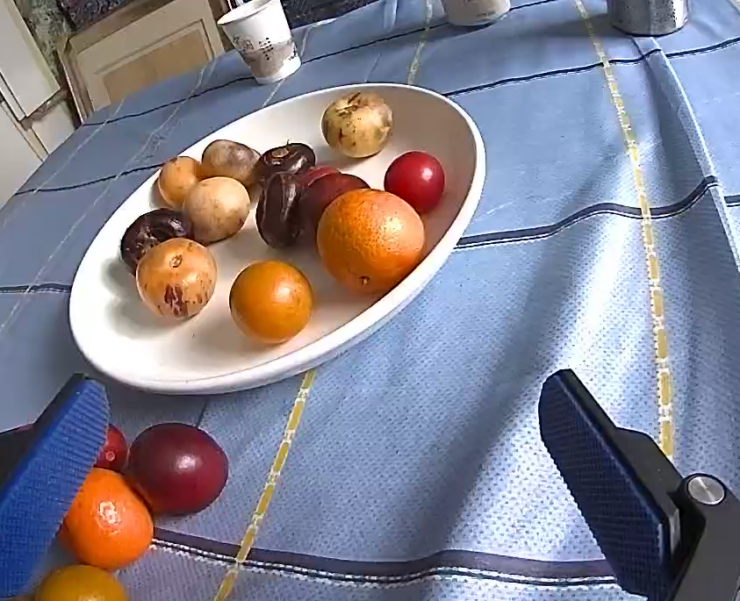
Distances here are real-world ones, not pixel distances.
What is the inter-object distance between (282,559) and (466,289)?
5.57 inches

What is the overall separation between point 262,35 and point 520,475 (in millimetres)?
487

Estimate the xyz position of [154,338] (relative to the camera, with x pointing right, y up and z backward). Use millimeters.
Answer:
(-118, -23, -283)

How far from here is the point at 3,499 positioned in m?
0.068

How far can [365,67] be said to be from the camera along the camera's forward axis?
471 mm

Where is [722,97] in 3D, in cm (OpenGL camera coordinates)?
(22.2, 11.4, -26.5)

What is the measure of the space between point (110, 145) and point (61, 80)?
3.965ft

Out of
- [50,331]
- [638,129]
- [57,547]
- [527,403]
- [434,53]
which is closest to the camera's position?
[527,403]

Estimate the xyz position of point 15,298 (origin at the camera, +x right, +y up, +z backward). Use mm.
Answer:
(-311, -8, -406)

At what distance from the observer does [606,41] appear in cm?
35.6

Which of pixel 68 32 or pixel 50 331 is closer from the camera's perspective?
pixel 50 331

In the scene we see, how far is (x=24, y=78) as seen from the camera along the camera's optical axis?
1.320 m

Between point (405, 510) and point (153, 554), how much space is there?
4.30 inches

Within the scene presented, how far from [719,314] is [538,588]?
0.120m

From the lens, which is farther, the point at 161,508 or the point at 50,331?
the point at 50,331

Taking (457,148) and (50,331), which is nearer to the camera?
(457,148)

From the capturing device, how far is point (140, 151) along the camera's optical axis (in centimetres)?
53.5

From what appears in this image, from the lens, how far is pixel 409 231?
0.227 meters

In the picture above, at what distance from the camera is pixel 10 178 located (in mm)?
1316

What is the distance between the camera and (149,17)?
4.114 feet

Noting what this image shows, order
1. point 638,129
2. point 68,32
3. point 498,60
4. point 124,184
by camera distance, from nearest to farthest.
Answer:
point 638,129 → point 498,60 → point 124,184 → point 68,32

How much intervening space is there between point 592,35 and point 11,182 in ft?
5.150

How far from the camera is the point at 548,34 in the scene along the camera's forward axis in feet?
1.299
